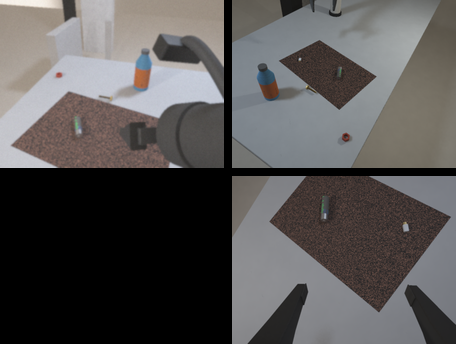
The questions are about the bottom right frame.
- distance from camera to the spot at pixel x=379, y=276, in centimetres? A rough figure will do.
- roughly 32 centimetres
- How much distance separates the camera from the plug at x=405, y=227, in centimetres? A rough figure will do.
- roughly 32 centimetres
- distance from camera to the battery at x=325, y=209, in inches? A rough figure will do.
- roughly 14 inches
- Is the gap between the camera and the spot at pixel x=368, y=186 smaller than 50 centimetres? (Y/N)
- Y
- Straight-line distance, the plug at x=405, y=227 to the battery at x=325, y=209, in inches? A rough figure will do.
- roughly 8 inches
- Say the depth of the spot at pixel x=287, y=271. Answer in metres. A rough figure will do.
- roughly 0.37 metres
